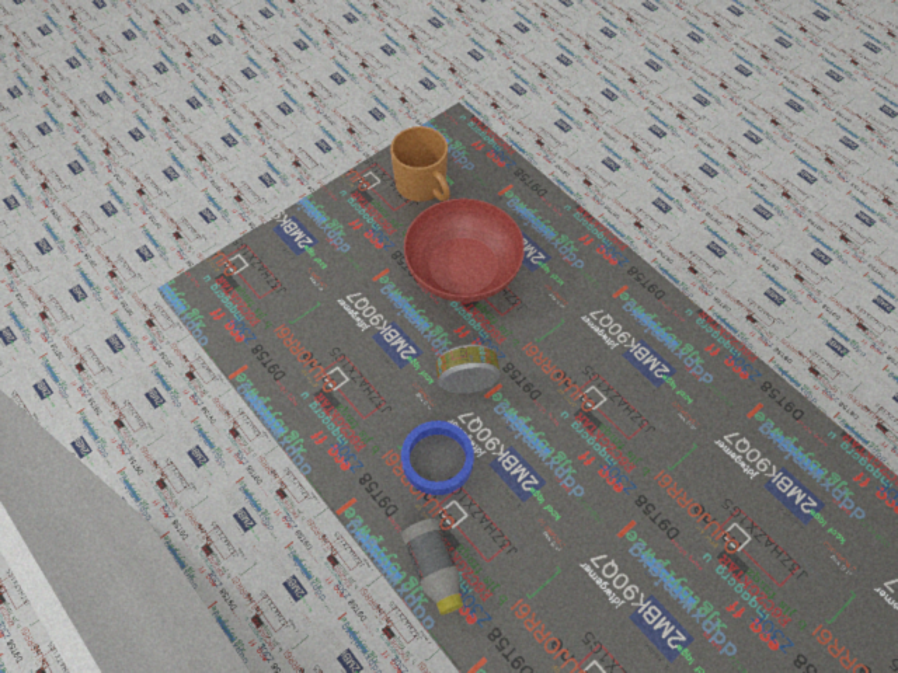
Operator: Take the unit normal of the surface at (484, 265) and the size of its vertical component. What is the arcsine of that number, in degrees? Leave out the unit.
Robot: 90
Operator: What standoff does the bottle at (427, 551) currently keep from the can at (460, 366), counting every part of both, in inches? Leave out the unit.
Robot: 7
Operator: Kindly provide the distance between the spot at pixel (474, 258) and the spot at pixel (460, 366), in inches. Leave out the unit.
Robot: 9
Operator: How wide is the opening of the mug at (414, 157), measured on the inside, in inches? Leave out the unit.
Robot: 3
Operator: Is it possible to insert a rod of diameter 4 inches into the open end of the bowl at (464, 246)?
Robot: Yes.
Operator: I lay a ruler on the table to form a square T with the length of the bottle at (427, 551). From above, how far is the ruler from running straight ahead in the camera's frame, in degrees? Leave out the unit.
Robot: 67
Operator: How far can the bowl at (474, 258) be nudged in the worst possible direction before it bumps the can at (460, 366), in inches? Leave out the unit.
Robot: 3
